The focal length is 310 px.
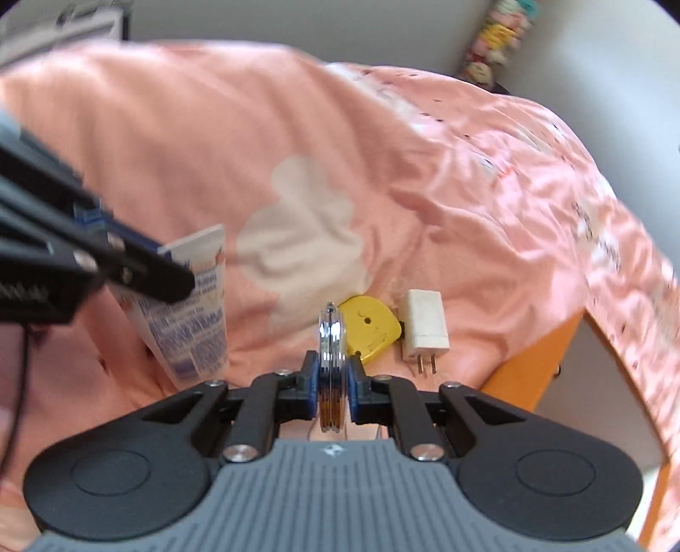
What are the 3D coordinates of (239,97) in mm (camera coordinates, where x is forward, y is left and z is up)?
(196, 69, 138)

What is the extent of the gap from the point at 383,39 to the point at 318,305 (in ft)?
5.660

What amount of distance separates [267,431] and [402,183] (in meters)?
0.292

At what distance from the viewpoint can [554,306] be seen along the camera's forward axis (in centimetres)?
30.1

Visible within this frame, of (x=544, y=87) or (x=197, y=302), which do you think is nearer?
(x=197, y=302)

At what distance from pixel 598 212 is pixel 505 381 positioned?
1.665 feet

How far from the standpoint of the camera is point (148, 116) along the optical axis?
0.491ft

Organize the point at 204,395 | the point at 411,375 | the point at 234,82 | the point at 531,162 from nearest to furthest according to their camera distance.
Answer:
1. the point at 204,395
2. the point at 234,82
3. the point at 411,375
4. the point at 531,162

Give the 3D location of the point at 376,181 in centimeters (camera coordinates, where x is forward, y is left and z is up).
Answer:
(30.6, -4.2, 10.4)

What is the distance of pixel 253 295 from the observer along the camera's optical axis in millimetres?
210

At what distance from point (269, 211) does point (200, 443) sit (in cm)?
17.7

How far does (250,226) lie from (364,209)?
0.120 meters

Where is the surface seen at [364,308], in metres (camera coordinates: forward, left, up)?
(0.263, -0.025, -0.019)

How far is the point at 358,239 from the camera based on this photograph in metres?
0.270

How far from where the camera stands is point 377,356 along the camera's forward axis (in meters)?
0.256

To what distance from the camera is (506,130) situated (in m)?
0.574

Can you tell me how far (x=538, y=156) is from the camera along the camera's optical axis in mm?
520

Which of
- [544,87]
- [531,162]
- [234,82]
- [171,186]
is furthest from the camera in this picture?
[544,87]

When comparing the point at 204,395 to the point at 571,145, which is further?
the point at 571,145

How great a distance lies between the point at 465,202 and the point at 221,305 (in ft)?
0.894

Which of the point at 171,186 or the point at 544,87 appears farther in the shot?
the point at 544,87

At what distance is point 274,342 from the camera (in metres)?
0.229

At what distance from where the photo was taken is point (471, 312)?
0.293 metres
